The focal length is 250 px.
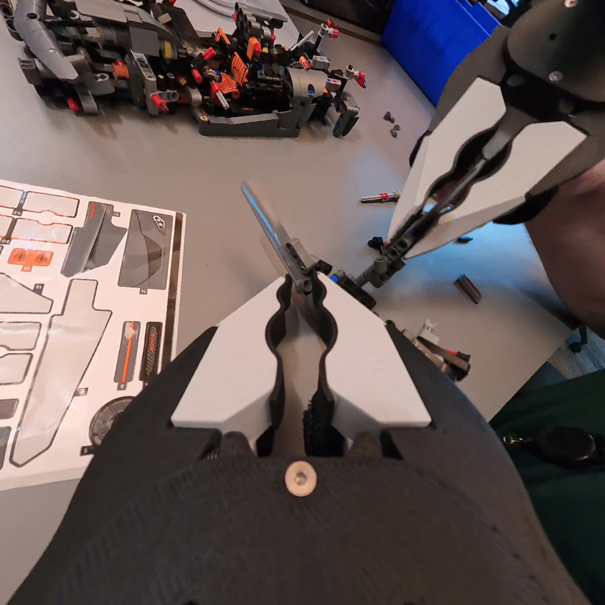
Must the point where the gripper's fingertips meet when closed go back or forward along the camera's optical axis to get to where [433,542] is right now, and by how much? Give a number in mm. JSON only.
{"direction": "back", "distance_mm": 110}

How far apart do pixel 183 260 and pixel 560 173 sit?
213 mm

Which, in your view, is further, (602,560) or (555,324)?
(555,324)

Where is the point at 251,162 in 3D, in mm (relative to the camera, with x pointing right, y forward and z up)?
(-45, 222, 122)

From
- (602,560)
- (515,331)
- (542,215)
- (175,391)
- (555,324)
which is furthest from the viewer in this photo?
(555,324)

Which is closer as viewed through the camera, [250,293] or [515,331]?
[250,293]

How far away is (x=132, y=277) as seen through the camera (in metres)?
0.15

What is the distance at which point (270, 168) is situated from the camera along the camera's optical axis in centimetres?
22.9

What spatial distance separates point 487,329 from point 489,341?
1.4 centimetres

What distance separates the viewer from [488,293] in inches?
11.27

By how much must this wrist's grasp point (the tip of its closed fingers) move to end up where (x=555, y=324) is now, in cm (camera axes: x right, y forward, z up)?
(31.5, 16.5, -4.2)

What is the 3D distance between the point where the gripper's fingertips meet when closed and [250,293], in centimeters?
4.2

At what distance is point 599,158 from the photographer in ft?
0.41

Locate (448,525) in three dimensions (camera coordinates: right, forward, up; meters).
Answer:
(0.025, 0.043, -0.038)

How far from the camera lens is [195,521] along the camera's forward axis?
0.04 metres

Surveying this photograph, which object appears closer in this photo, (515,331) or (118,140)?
(118,140)

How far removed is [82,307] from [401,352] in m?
0.15

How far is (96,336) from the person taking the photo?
128mm

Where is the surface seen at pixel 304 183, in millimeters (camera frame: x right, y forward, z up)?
(2, 239, 112)

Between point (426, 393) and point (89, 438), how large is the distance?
13.9cm

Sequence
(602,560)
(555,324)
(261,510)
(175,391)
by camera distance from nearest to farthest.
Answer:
1. (261,510)
2. (175,391)
3. (602,560)
4. (555,324)

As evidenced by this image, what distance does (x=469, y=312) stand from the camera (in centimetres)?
25.9

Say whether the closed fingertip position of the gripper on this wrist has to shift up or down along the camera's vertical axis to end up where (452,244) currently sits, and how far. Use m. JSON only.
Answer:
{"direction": "up", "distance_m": 0.053}

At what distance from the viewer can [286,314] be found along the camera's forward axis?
176mm

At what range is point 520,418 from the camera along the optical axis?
21.8 cm

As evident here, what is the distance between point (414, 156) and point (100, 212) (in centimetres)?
20.3

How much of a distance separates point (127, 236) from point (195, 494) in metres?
0.16
